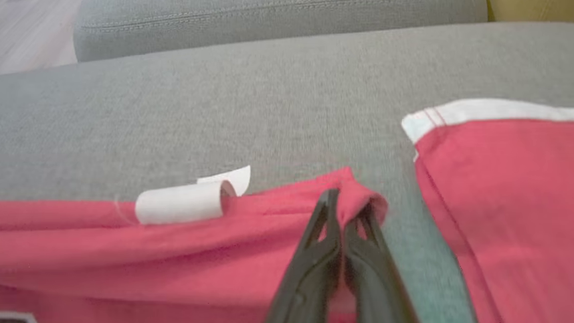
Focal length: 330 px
Seen from the camera, the spot at <29, 223> lies at a depth of 16.0 centimeters.
Straight-line distance, the spot at <571, 148> to the spot at <283, 14>: 34.0 centimeters.
Between the spot at <29, 223> and the spot at <79, 194>, the distance is 3.8 centimeters.
From the lens, the spot at <283, 14> is about 39.1 centimeters away.
Seen from the camera, the spot at <79, 194> lies at a depth of 19.7 centimeters.
In camera coordinates, the spot at <154, 83> has a depth of 26.5 centimeters.
The distance between the lens and the spot at <571, 148> is 11.8 centimeters.
Of the spot at <185, 293> and the spot at <98, 182>, the one with the larger depth is the spot at <98, 182>.
